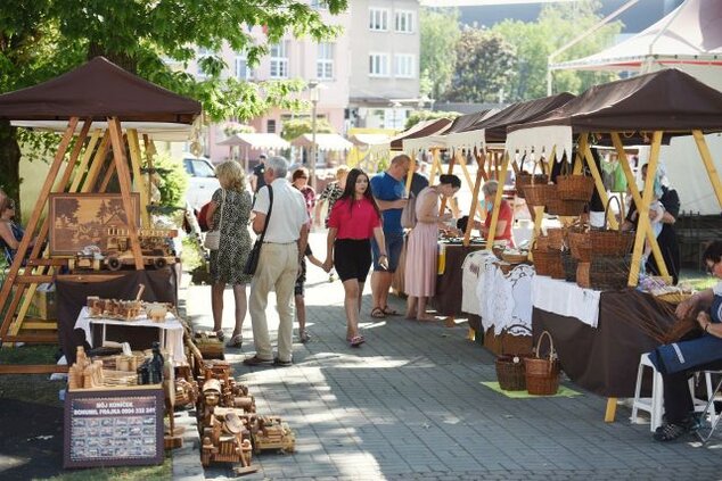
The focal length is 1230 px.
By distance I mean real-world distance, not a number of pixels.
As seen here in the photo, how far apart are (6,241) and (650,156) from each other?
638 centimetres

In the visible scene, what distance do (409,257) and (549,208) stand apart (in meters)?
4.01

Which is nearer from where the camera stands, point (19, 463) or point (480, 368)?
point (19, 463)

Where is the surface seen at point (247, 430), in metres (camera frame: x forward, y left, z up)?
(8.26, 0.76, -1.28)

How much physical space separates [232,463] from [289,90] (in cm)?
1149

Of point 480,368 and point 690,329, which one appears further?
point 480,368

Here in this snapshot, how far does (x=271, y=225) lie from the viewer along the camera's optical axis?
11539mm

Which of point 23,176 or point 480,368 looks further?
point 23,176

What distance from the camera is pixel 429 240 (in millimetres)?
14906

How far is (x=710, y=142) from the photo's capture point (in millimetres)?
21641

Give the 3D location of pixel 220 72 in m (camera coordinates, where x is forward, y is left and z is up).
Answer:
(16.31, 1.87, 2.24)

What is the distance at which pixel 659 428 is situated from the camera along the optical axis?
8.70 metres

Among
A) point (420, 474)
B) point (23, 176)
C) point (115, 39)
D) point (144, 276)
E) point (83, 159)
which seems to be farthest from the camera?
point (23, 176)

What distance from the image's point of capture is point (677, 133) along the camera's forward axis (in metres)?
10.6

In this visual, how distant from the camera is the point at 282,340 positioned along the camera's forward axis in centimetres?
1182

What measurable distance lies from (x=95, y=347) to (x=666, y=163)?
14723 millimetres

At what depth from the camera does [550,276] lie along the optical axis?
421 inches

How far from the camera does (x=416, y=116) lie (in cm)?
6531

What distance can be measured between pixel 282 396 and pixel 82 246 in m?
2.15

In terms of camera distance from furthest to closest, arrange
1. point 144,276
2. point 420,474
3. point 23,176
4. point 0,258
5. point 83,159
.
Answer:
point 23,176 → point 0,258 → point 83,159 → point 144,276 → point 420,474

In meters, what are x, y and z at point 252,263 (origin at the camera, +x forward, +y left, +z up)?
(11.55, 1.02, -0.21)

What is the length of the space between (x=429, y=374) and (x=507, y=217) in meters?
3.80

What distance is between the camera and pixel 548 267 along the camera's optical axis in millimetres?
10695
